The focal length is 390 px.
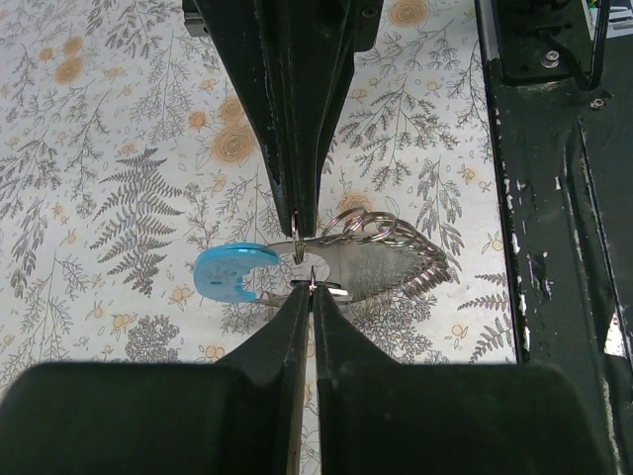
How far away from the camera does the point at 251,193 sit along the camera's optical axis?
35.3cm

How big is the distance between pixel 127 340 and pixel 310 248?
251 millimetres

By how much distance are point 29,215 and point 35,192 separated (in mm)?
26

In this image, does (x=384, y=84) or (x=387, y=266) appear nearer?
(x=387, y=266)

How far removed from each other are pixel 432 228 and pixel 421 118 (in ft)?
0.345

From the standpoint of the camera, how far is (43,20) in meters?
0.509

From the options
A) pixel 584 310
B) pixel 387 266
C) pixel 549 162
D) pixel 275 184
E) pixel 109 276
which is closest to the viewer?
pixel 275 184

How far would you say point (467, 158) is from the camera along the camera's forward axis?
0.321m

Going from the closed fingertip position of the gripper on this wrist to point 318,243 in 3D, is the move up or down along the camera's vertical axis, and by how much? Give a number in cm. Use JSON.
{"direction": "up", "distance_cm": 1.8}

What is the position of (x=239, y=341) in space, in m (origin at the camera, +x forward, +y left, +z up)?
(0.310, 0.064, -0.080)

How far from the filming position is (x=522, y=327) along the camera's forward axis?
0.889 ft

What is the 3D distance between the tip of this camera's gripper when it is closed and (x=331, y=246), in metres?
0.020

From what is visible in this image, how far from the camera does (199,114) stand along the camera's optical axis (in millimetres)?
398

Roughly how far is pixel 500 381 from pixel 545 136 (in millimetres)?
340

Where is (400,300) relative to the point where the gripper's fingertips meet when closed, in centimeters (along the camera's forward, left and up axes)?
(14.5, -6.6, -2.5)

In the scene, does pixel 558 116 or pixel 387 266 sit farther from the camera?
pixel 558 116

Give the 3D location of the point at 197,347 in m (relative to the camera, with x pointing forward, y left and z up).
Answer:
(0.316, 0.100, -0.086)

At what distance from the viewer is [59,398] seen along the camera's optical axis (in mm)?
32

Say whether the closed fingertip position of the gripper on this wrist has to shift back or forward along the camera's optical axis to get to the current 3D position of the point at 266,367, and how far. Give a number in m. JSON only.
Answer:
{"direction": "back", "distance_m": 0.076}

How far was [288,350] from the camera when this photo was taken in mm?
83

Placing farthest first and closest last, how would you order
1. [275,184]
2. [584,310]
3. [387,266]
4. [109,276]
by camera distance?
[109,276] → [584,310] → [387,266] → [275,184]

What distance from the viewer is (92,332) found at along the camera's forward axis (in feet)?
1.117

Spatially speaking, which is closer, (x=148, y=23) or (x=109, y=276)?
(x=109, y=276)

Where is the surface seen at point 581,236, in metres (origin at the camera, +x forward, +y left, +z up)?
(0.281, -0.194, 0.005)

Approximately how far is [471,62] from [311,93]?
29.9 centimetres

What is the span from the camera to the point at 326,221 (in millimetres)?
329

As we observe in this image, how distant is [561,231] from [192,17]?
280 mm
